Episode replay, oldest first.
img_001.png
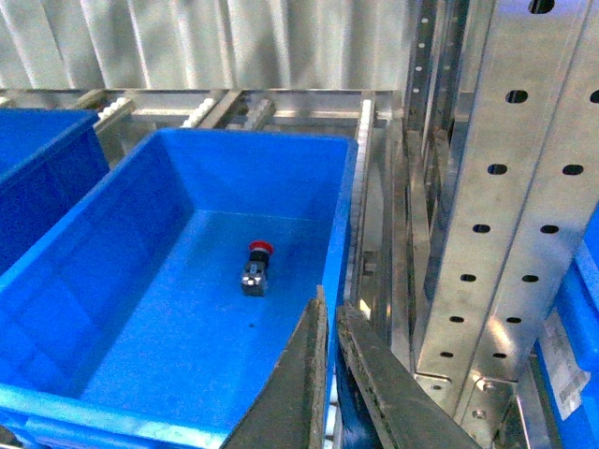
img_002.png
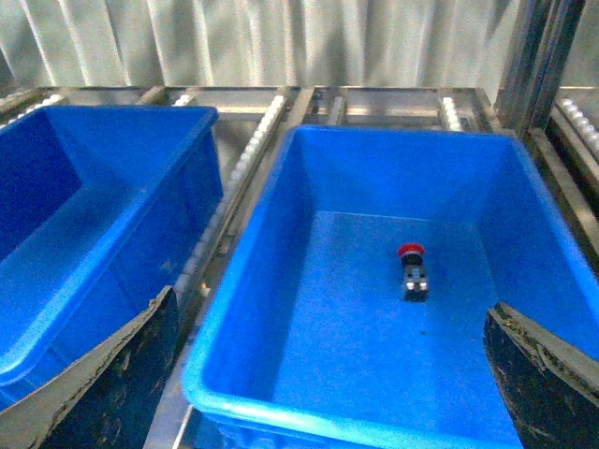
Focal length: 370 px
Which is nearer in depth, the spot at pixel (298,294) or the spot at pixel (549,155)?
the spot at pixel (298,294)
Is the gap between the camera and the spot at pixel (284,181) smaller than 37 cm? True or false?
false
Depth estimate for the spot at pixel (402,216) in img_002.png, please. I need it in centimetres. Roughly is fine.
roughly 67 cm
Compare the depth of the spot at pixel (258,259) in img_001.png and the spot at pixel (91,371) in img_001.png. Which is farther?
the spot at pixel (258,259) in img_001.png
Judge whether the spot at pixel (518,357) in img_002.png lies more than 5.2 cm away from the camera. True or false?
true
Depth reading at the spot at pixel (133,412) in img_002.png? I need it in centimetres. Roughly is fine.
roughly 8 cm
